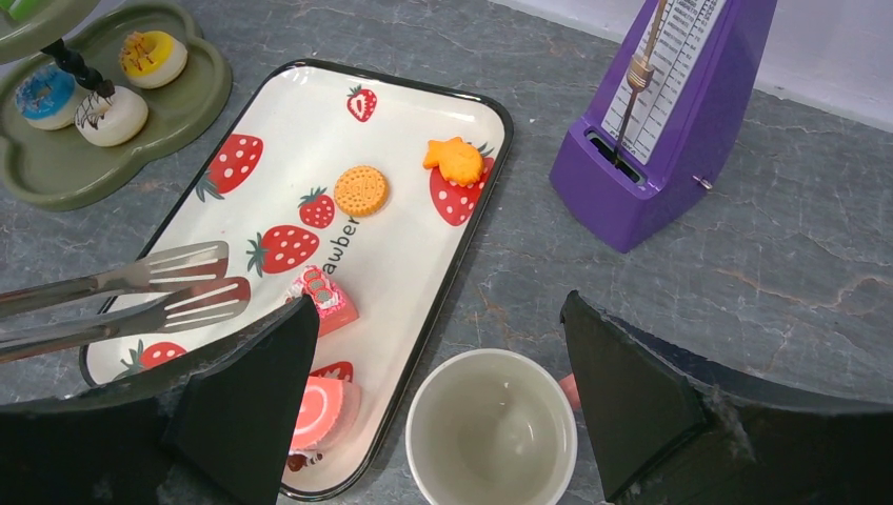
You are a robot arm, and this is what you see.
> If this photo were printed on thin paper and viewed through the back against a light, would the pink roll appear to the left or right of the empty pink mug?
right
> If this image were a map with north pointing down, which of the pink roll or the orange star pastry would lie further north?
the pink roll
> If the image were rotated 90 degrees clockwise, would the empty pink mug be above or below the pink roll?
below
